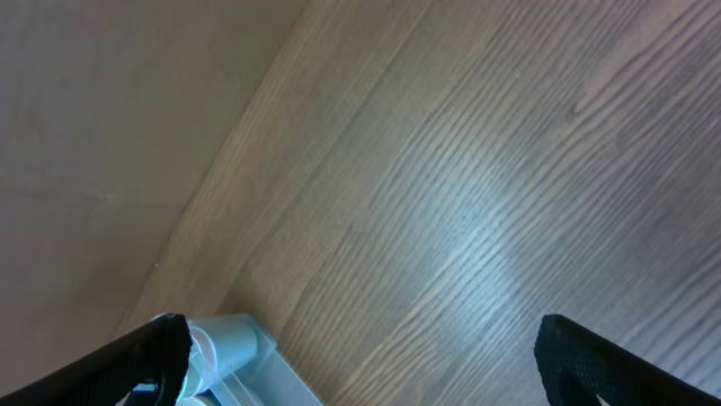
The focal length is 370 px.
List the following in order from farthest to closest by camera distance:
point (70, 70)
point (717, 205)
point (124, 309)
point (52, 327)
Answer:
point (124, 309)
point (52, 327)
point (70, 70)
point (717, 205)

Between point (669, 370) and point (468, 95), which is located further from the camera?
point (468, 95)

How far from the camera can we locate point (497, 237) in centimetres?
38.4

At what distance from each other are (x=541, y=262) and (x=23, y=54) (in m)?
0.53

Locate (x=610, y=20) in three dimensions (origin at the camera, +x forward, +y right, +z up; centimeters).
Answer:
(35.4, 24.7, 17.7)

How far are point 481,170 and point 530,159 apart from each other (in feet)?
0.16

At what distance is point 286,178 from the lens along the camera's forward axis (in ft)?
1.66

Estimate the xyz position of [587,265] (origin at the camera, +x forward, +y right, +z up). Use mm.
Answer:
(347, 220, -61)

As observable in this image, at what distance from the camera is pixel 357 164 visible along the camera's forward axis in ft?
1.51

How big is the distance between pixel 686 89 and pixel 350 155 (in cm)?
33.7

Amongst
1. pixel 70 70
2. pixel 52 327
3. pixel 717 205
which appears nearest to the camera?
pixel 717 205

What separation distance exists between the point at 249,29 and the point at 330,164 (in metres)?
0.21

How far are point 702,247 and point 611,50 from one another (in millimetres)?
197

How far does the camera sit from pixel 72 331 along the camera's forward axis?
0.57 metres

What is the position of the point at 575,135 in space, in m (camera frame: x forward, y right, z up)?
(0.360, 0.216, 0.065)

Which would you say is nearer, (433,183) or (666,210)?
(666,210)

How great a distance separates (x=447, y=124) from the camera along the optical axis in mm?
416

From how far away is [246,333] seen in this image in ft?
1.59

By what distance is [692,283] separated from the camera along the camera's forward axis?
31.3 cm

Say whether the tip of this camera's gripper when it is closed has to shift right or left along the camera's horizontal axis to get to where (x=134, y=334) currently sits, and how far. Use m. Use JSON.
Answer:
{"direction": "left", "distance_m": 0.048}

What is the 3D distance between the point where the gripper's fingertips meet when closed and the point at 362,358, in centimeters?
37.8

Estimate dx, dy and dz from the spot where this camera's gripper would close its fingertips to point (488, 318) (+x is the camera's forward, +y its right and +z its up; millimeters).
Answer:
(287, 138, -88)

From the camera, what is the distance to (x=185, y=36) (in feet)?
1.42

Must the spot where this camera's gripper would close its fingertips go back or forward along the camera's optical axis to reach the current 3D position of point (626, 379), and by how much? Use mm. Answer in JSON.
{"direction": "back", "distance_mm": 31}

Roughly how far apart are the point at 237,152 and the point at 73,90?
210mm

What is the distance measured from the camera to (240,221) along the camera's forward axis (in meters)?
0.54

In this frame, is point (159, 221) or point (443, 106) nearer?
point (443, 106)
